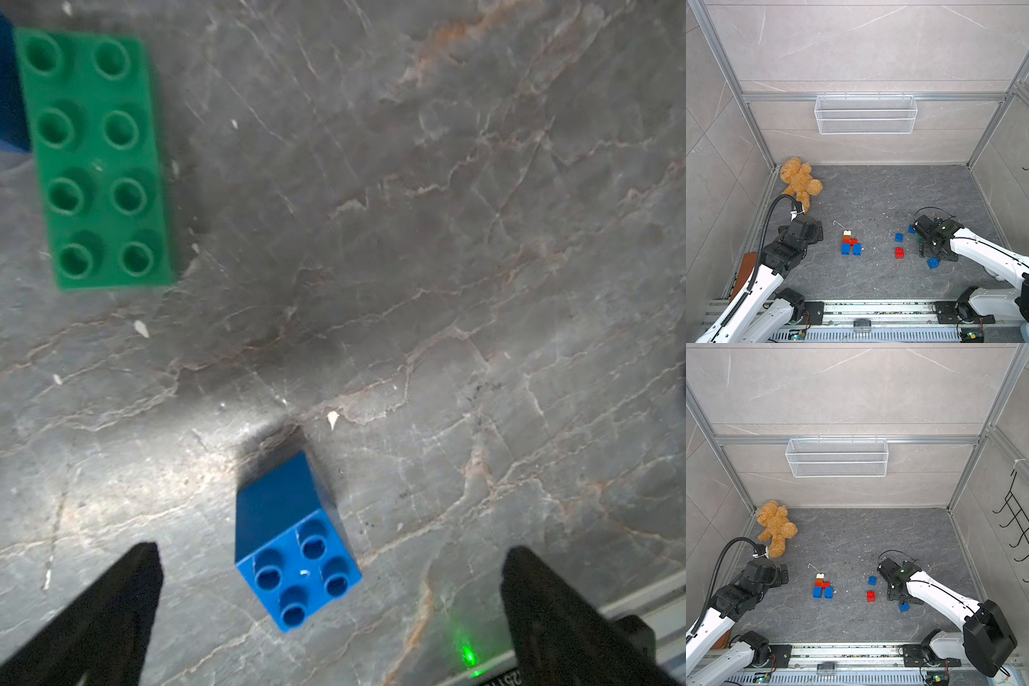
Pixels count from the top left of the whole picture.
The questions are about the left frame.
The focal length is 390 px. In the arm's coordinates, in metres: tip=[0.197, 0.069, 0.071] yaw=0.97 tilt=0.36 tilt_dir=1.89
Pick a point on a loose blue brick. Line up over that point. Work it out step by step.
Loose blue brick: at (297, 548)
Where the gripper would land: (313, 474)
Error right in the image ≈ -0.007 m
Error up in the image ≈ -0.017 m
Image right, in the arm's axes = (cos(yaw), sin(yaw)) = (cos(0.97), sin(0.97)) = (0.565, 0.825)
Image up, in the arm's axes = (-sin(yaw), cos(yaw)) = (-0.825, 0.565)
Move = error right × image right + error up × image up = -0.007 × (0.565, 0.825) + (-0.017) × (-0.825, 0.565) = (0.010, -0.015) m
New position = tip + move = (0.197, 0.069) + (0.010, -0.015) = (0.207, 0.054) m
Length of the move = √(0.010² + (-0.015)²) = 0.018 m
Already lined up (within 0.02 m)? 0.018 < 0.02, so yes
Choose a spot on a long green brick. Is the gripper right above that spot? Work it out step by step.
Long green brick: at (100, 160)
Where the gripper would land: (313, 474)
Error right in the image ≈ -0.060 m
Error up in the image ≈ 0.095 m
Image right, in the arm's axes = (cos(yaw), sin(yaw)) = (cos(0.97), sin(0.97)) = (0.565, 0.825)
Image up, in the arm's axes = (-sin(yaw), cos(yaw)) = (-0.825, 0.565)
Move = error right × image right + error up × image up = -0.060 × (0.565, 0.825) + 0.095 × (-0.825, 0.565) = (-0.112, 0.004) m
New position = tip + move = (0.197, 0.069) + (-0.112, 0.004) = (0.085, 0.073) m
Length of the move = √((-0.112)² + 0.004²) = 0.112 m
Lined up (within 0.02 m)? 0.112 ≥ 0.02, so no
